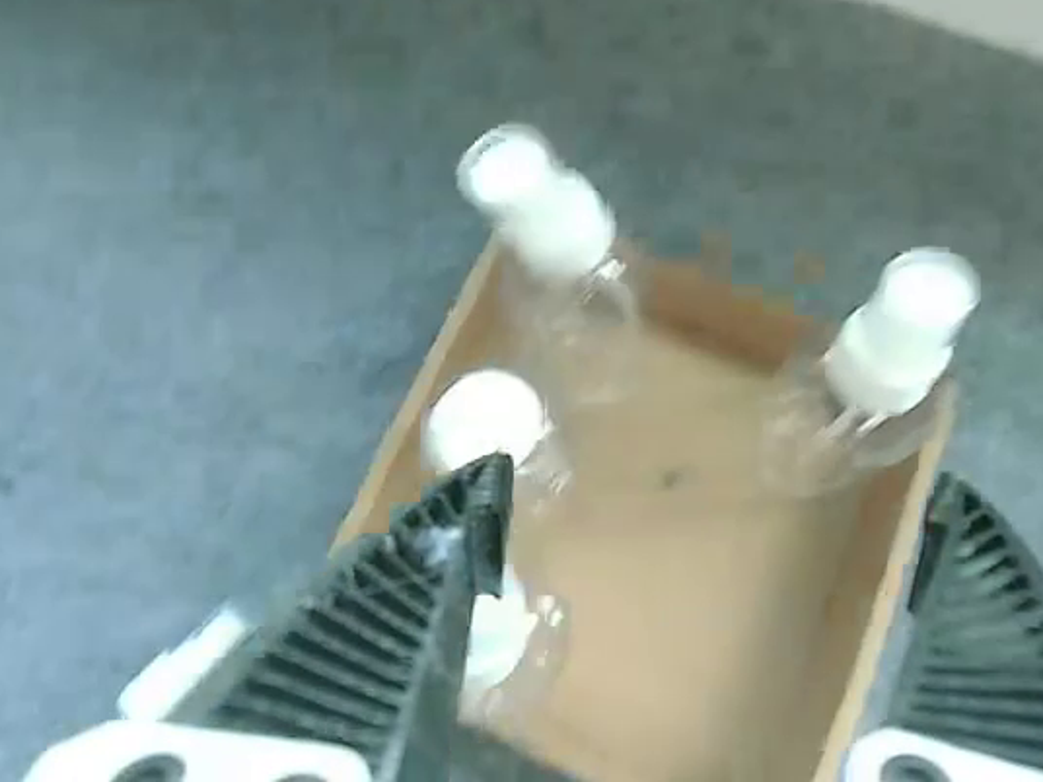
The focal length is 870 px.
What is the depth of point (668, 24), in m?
0.368
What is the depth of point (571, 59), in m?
0.363
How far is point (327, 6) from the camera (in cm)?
37.5
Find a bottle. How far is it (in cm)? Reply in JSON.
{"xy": [855, 401], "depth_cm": 21.2}
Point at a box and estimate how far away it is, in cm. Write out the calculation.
Pixel: (734, 607)
Edge pixels: (567, 498), (895, 604)
Span in the image = √((895 - 567)² + (604 - 498)²) = 345 px
Real span ≈ 10.9 cm
Distance = focal length · real span / span in the image = 870 · 10.9 / 345 = 27.5 cm
